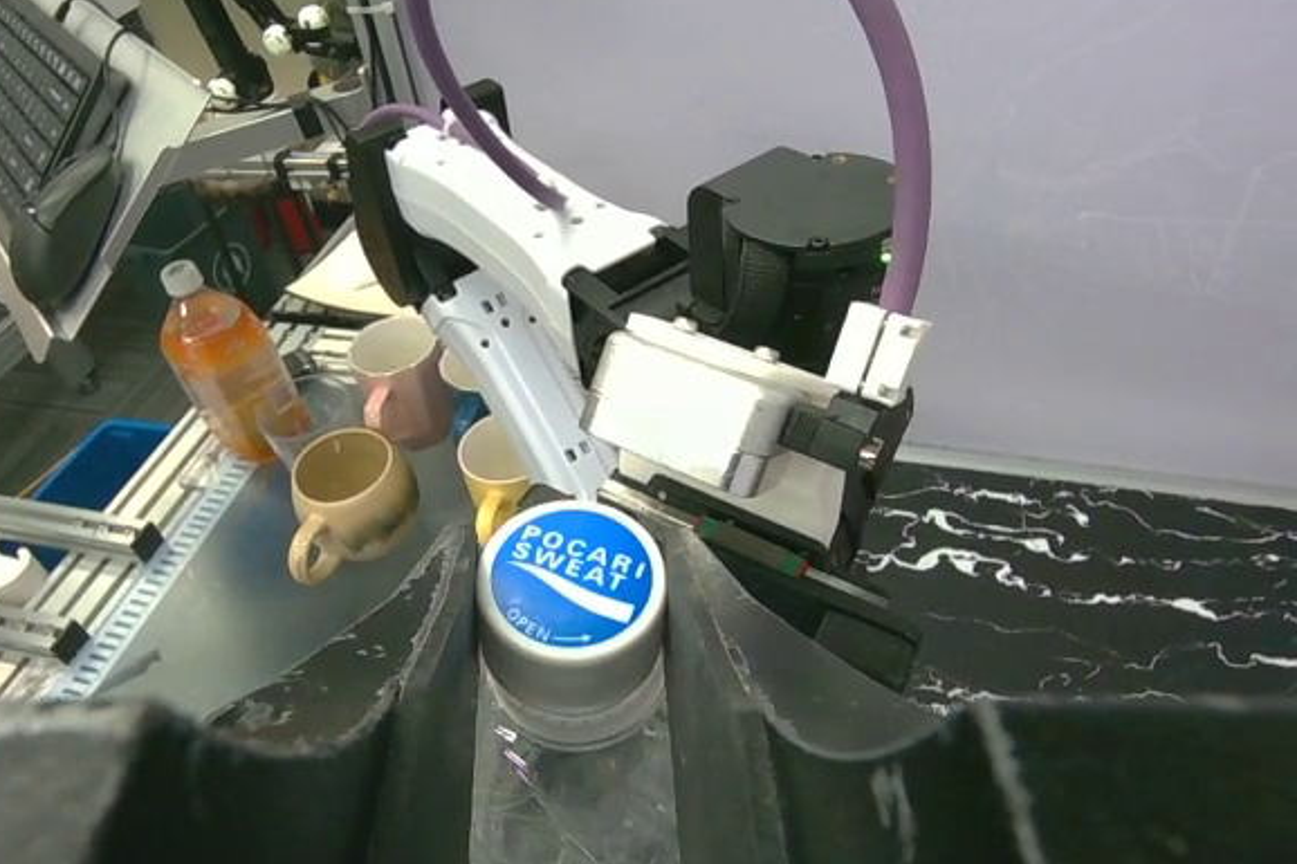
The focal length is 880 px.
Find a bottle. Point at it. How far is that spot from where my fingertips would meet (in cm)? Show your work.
Where the fingertips would meet: pixel (577, 541), depth ≈ 14.9 cm
Bottle: pixel (223, 355), depth ≈ 77.8 cm
Ahead = object depth − fingertip depth = 77.8 − 14.9 = 62.9 cm
Right of the fingertips ≈ -32.2 cm
Down from the fingertips ≈ -8.3 cm
Total distance = √(ahead² + right² + down²) = √(62.9² + (-32.2)² + (-8.3)²) = 71.1 cm
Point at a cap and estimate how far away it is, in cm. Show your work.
Pixel: (571, 573)
Edge pixels: (572, 501), (572, 743)
Size in pixels = 743 − 501 = 242 px
Physical size ≈ 3.5 cm
Distance from the camera = focal length × physical size ÷ size in pixels = 880 × 3.5 ÷ 242 = 12.7 cm
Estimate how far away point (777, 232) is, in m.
0.246
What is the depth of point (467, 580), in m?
0.116
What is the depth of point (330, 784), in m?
0.047
